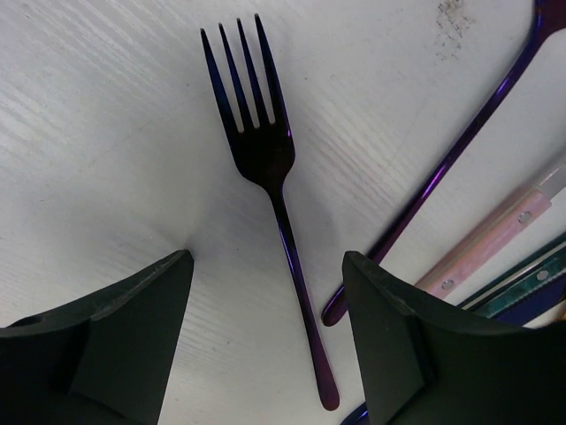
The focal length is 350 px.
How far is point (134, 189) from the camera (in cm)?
13.2
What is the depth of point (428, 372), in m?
0.064
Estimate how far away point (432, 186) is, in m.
0.149
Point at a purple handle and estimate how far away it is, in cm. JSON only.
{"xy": [451, 160], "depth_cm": 14.5}
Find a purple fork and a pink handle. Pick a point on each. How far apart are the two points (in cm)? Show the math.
Purple fork: pixel (265, 160), depth ≈ 13.3 cm
Pink handle: pixel (495, 238), depth ≈ 15.8 cm
Gap across the image ≈ 11.0 cm
Depth gap = 15.8 − 13.3 = 2.5 cm
Total distance = √(gap across the image² + depth gap²) = √(11.0² + 2.5²) = 11.3 cm
